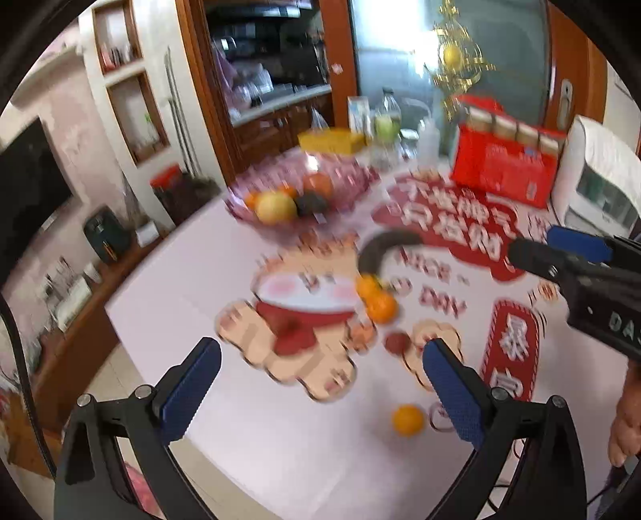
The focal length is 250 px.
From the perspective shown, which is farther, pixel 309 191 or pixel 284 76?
pixel 284 76

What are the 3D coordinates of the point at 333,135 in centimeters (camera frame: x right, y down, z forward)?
(4.5, -41.1, 66.4)

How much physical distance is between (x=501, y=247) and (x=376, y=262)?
0.262 m

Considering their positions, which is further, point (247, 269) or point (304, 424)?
point (247, 269)

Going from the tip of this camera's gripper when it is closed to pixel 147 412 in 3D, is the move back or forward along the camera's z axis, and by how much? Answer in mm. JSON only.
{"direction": "back", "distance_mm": 75}

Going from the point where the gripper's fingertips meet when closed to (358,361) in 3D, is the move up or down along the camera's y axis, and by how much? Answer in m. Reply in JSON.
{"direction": "down", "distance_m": 0.073}

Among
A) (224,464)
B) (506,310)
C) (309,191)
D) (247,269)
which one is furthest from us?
(309,191)

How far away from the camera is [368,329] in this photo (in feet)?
1.003

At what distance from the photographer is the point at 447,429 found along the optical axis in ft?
0.677

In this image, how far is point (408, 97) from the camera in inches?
22.90

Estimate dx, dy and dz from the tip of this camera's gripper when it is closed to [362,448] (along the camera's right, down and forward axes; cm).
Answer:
(4.7, 15.4, 8.0)

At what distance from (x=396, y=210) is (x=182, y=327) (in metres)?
0.438

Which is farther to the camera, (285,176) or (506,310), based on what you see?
(285,176)

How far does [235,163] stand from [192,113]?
418 millimetres

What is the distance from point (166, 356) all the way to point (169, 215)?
51.17 inches

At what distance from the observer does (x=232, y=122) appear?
1156 millimetres

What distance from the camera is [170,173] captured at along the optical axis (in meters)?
1.131

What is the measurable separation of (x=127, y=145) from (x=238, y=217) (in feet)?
4.554

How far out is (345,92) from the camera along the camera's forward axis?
64.9 centimetres

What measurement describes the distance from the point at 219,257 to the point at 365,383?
0.326m

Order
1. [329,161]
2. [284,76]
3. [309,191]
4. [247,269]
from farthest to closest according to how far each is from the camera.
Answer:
[284,76] → [329,161] → [309,191] → [247,269]

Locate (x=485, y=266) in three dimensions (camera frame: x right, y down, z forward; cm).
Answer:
(27.9, -0.9, 34.6)

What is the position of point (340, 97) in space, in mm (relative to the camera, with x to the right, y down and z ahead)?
(72, -580, 672)

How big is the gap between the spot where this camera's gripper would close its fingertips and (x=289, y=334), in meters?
0.194

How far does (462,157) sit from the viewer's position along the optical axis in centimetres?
45.9

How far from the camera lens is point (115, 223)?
105.1 cm

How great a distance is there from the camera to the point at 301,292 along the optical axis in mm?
358
